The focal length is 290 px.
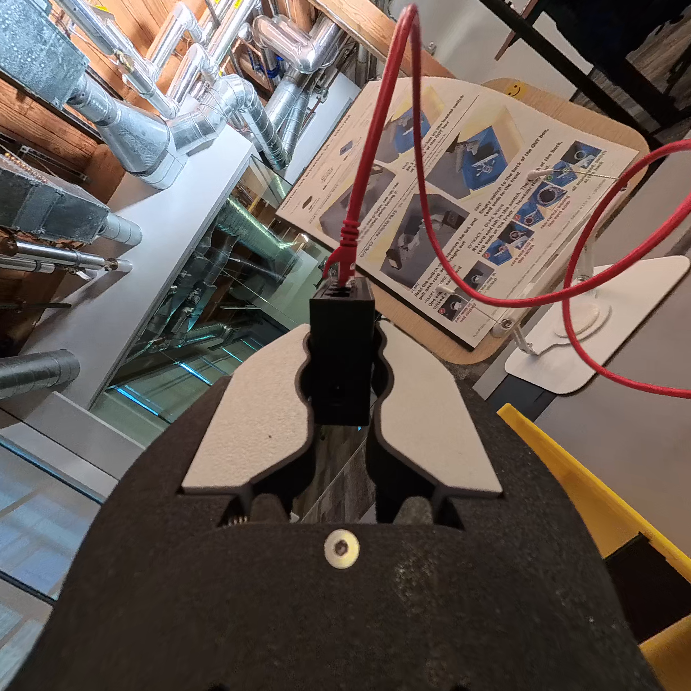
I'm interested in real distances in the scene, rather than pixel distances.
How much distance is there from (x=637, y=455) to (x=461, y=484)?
338mm

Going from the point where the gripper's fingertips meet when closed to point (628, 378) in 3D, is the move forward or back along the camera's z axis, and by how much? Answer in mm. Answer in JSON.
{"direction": "forward", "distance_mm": 185}

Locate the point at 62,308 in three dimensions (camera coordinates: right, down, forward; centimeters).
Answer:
(-257.0, -33.2, 263.6)

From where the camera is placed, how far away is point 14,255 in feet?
5.58

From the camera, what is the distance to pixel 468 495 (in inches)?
2.44

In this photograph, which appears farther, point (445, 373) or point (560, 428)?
point (560, 428)

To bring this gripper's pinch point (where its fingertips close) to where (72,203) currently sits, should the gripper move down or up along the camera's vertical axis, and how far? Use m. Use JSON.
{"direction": "up", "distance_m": 0.881}

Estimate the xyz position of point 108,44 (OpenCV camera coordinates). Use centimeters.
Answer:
(-124.6, -157.8, 152.1)

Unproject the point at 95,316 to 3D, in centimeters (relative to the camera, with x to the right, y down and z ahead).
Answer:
(-228.5, -26.8, 265.0)

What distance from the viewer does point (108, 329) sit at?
2.67m

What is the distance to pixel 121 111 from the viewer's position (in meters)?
1.84

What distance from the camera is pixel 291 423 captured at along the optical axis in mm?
77

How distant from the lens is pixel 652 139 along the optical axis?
1468mm

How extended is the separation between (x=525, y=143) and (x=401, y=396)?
17.33 inches

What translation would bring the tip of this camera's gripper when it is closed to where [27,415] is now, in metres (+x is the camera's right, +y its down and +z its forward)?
(-2.893, 0.649, 2.495)

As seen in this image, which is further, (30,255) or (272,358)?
(30,255)

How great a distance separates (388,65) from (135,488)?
151mm

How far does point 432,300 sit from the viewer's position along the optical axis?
0.38 meters

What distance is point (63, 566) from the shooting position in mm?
2075

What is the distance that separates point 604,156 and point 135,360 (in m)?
5.02

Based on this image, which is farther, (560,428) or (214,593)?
(560,428)

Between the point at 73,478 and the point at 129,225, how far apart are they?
7.271 ft

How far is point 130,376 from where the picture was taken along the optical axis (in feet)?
13.53

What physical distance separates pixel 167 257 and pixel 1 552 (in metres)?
2.38

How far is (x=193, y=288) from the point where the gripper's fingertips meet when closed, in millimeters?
4573

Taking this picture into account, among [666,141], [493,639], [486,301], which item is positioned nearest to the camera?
[493,639]

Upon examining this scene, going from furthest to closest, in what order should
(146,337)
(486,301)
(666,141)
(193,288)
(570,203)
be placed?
(193,288) → (146,337) → (666,141) → (570,203) → (486,301)
